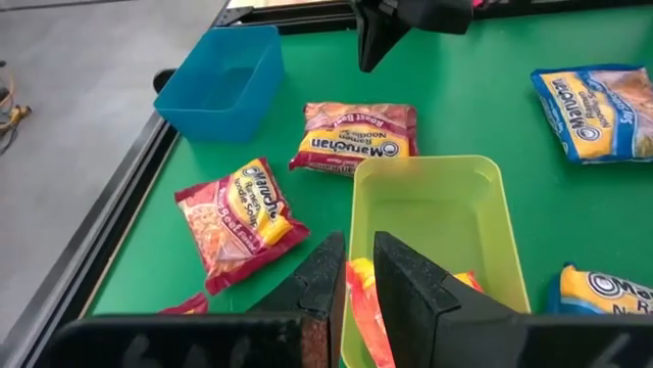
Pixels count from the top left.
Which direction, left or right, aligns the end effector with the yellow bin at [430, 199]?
right
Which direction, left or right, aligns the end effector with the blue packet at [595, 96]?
right
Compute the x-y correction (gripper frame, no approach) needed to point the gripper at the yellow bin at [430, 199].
9.4 centimeters right, then 7.5 centimeters down
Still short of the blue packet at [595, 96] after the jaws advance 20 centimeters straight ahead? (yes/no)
yes
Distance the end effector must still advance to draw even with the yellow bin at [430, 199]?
around 22.4 centimeters
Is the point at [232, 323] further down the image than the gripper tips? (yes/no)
yes
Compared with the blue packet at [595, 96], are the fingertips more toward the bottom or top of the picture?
bottom
